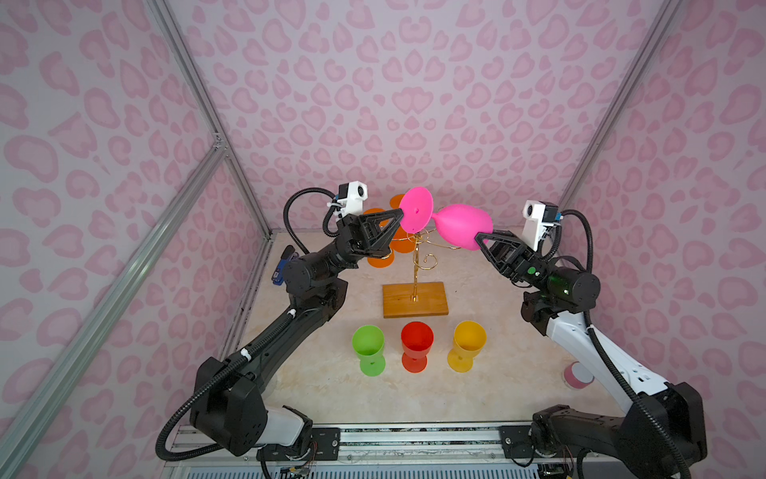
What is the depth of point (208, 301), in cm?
91.0
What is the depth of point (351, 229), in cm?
50.6
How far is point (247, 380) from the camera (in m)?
0.418
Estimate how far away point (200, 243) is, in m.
0.875
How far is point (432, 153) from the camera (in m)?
1.020
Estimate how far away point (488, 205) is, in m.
1.178
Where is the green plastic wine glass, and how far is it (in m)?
(368, 341), 0.812 m
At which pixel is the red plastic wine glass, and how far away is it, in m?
(417, 337), 0.783 m
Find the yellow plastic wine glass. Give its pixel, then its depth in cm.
(469, 337), 80.9 cm
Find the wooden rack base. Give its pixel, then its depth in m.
(431, 296), 1.004 m
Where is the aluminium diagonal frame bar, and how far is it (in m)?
(214, 151), 0.900 m
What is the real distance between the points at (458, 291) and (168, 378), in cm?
86.1
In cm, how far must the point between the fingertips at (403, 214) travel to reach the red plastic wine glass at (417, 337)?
40.6
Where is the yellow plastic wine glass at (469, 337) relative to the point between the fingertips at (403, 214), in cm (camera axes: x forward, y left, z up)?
31.2, -19.0, -29.1
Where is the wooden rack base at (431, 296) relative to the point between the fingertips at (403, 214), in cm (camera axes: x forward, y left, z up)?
50.7, -11.2, -20.8
